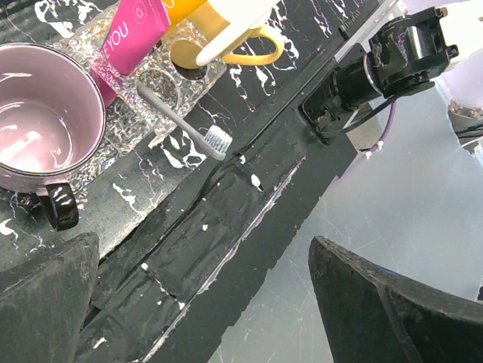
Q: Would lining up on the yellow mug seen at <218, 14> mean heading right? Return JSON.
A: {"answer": true}
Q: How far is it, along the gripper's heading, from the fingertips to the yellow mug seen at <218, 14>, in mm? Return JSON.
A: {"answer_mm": 226}
